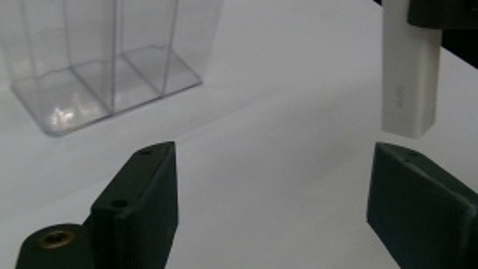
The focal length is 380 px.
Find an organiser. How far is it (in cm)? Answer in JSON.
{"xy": [106, 23], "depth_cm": 19.9}
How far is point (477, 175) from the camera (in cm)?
33.1
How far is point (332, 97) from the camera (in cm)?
34.5
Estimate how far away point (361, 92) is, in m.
0.364
